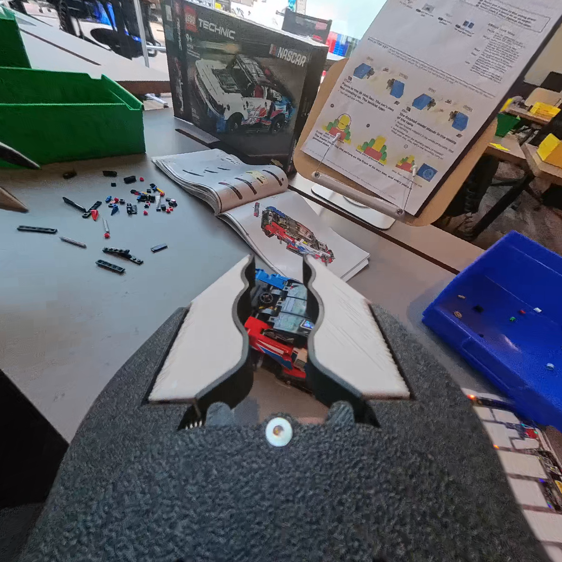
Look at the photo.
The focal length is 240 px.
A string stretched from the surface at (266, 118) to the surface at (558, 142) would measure 173.1 centimeters.
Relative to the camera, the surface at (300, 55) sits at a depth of 47.6 centimeters.
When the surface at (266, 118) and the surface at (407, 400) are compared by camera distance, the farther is the surface at (266, 118).
